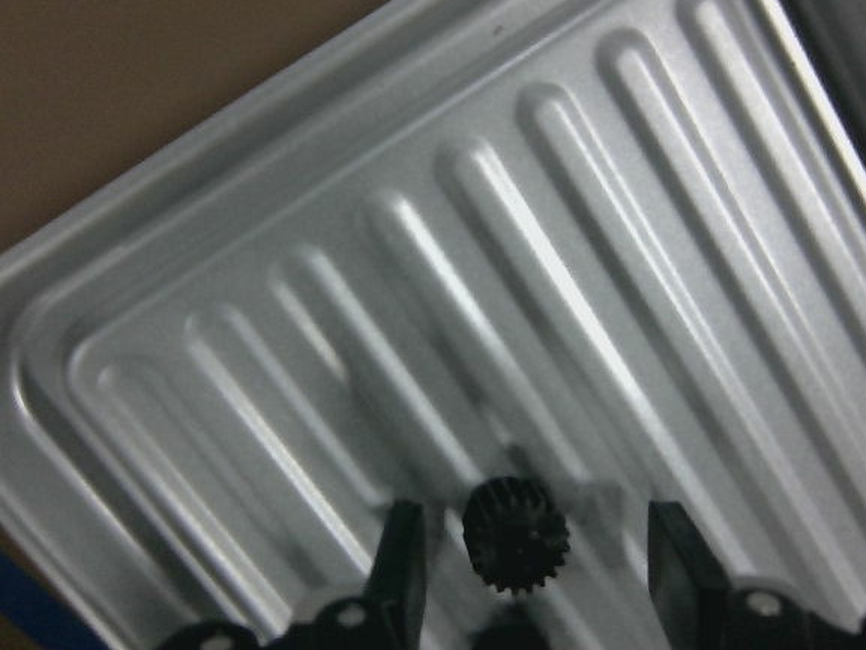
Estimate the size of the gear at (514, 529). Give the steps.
True span ≈ 2.3 cm
Edges: (497, 478), (533, 586)
Span in pixels = sqrt((533 - 497)^2 + (586 - 478)^2) = 114 px
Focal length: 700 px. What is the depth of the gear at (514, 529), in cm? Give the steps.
Depth = focal length * true span / span in pixels = 700 * 2.3 / 114 = 14.1 cm
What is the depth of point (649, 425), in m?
0.16
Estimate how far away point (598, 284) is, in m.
0.15
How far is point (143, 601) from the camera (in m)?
0.14
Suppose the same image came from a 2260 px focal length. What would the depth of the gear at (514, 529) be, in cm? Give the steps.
Depth = focal length * true span / span in pixels = 2260 * 2.3 / 114 = 45.6 cm
